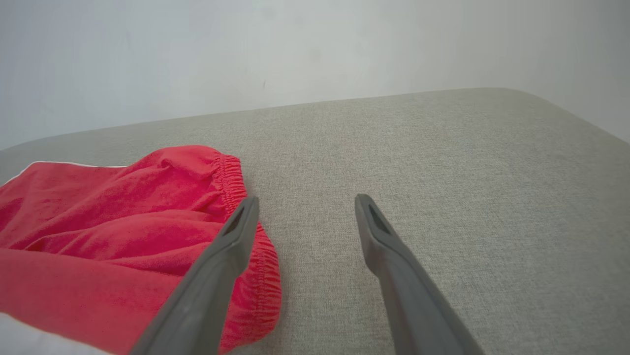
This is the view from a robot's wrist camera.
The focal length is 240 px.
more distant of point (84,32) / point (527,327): point (84,32)
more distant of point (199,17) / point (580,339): point (199,17)
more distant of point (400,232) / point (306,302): point (400,232)
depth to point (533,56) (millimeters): 507
